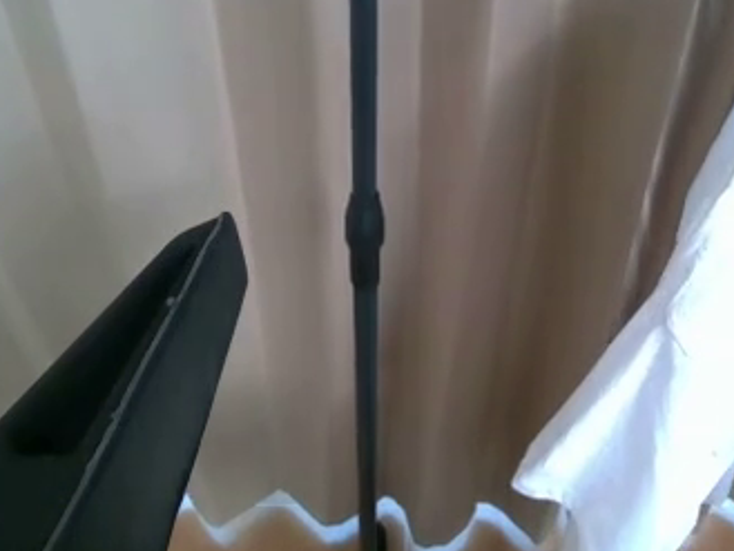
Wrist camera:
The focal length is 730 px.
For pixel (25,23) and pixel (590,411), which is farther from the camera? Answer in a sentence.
Pixel (25,23) is deeper.

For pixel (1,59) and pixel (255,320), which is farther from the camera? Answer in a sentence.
Pixel (255,320) is deeper.

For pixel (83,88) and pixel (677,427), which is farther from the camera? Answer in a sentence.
Pixel (83,88) is deeper.

